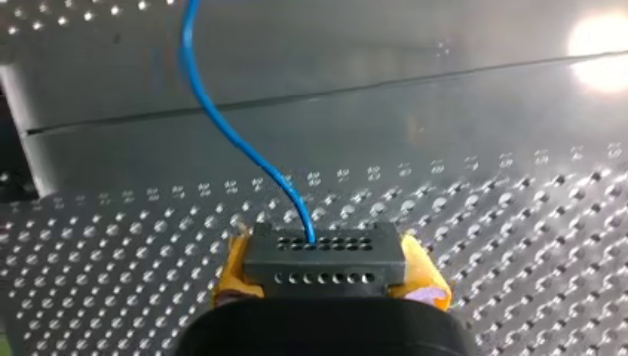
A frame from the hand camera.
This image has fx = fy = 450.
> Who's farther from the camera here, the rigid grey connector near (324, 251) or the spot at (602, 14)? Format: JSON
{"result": "spot at (602, 14)"}
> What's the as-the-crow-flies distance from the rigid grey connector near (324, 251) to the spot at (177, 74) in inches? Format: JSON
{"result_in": 9}
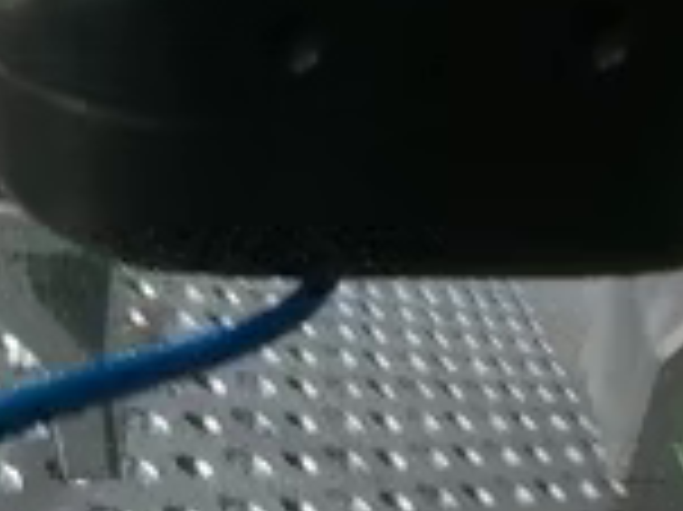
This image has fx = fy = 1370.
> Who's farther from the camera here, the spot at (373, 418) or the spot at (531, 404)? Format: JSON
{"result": "spot at (531, 404)"}
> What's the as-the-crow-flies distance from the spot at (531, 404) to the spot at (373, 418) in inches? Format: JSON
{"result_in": 3}
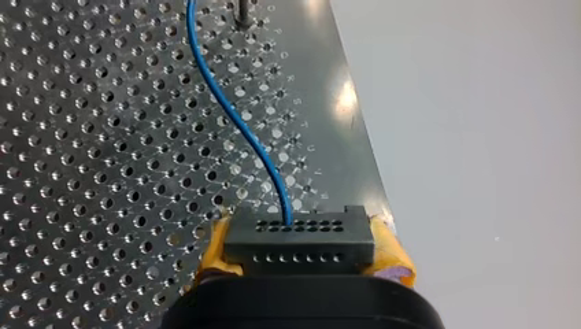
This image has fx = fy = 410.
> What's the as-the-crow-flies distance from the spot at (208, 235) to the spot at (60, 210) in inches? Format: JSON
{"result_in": 4}
